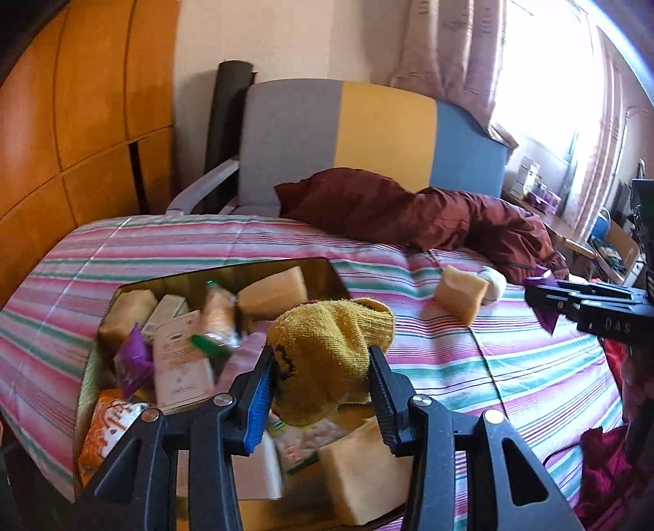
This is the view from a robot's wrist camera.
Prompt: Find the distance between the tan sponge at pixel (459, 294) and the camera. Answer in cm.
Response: approx. 28.0cm

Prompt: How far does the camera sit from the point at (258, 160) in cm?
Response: approx. 87.0cm

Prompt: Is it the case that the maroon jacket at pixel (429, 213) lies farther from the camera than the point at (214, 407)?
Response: yes

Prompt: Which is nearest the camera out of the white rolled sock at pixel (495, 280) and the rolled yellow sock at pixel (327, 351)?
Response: the rolled yellow sock

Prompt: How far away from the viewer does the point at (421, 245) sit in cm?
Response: approx. 40.9cm

